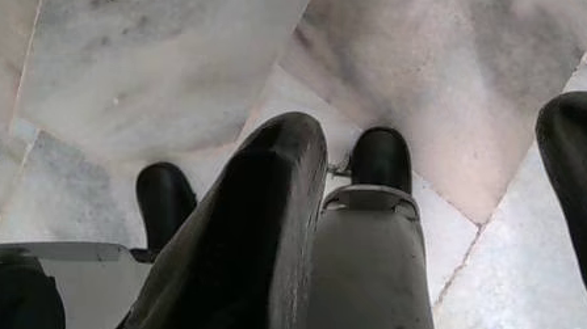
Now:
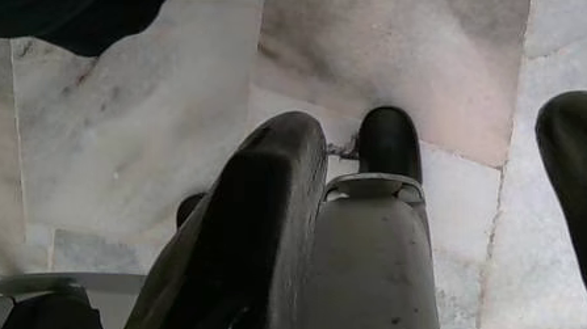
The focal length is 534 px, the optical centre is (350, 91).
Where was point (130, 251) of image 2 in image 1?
[106, 176]
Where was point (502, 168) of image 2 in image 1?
[481, 226]
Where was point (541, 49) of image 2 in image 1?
hidden
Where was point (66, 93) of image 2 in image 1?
[94, 5]
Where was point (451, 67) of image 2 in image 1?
[469, 116]
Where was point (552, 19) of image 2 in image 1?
hidden
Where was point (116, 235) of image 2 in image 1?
[97, 156]
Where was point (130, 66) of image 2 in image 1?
[165, 2]
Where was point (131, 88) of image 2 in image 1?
[159, 24]
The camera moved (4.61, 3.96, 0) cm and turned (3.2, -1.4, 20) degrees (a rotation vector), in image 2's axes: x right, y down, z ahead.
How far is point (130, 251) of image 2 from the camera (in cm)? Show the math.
In image 1: (106, 176)
Lens distortion: small
With the camera's turn undone = (106, 176) rotated by (-3.2, 1.4, -20) degrees = (167, 282)
Shift in x = 167 - 130 = 37 px
Pixels from centre = 167 - 350 = -183 px
Depth = (focal length * move right - pixels from centre * move ahead) / shift = (534 * 4.61 - (-183) * 0) / 37 = (2461.74 - 0) / 37 = 2461.74 / 37 = 66.5 cm
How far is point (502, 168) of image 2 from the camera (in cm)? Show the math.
In image 1: (481, 226)
Lens distortion: small
With the camera's turn undone = (481, 226) rotated by (-3.2, 1.4, -20) degrees = (541, 202)
Shift in x = 541 - 502 = 39 px
Pixels from centre = 541 - 350 = 191 px
Depth = (focal length * move right - pixels from centre * move ahead) / shift = (534 * 4.61 - 191 * 0) / 39 = (2461.74 - 0) / 39 = 2461.74 / 39 = 63.1 cm
